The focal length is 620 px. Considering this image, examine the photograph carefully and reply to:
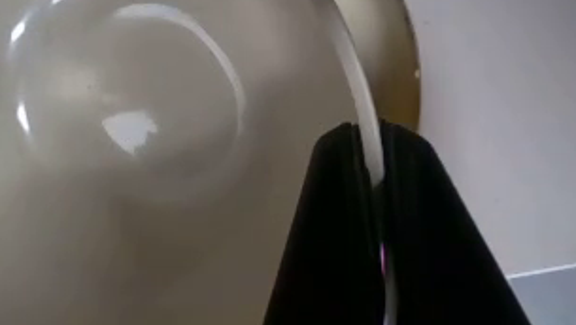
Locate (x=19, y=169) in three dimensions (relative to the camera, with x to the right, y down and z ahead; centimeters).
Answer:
(-7.4, 0.2, 17.6)

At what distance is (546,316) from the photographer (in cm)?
53.0

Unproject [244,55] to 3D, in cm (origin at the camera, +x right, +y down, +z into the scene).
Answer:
(-1.0, -2.7, 15.5)

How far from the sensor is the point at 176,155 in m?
0.174

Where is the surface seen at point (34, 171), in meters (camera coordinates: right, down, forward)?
(-0.071, 0.002, 0.178)

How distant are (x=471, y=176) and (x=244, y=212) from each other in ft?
0.245

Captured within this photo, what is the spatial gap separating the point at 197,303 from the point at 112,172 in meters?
0.045

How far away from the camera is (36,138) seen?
177 mm

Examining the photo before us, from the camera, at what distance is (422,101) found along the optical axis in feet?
0.648

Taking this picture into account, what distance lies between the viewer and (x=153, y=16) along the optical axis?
162 millimetres

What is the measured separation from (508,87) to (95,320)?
14.0cm

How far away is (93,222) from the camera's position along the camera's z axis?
0.584ft

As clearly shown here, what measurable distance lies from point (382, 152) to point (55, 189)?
110 millimetres

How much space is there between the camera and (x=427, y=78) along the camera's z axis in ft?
0.651

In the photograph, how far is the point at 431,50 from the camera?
19.9 centimetres

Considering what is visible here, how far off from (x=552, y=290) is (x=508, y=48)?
0.405m

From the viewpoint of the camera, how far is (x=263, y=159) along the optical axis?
0.161 metres

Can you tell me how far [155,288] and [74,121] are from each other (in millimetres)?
52
